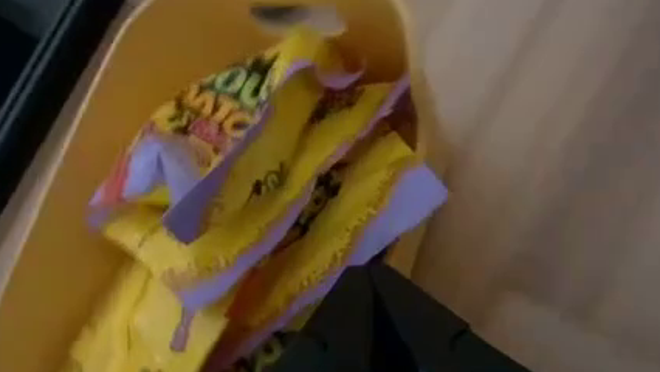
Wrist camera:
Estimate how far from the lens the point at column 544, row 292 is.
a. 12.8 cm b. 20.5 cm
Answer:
a
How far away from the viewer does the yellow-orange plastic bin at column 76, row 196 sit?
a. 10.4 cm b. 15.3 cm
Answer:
b
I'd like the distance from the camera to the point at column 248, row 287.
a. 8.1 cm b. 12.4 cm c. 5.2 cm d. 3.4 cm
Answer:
b
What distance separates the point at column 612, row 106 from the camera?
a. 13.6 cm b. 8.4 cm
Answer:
a
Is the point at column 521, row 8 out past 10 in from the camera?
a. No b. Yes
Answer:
a
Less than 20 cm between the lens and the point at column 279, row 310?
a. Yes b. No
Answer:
a
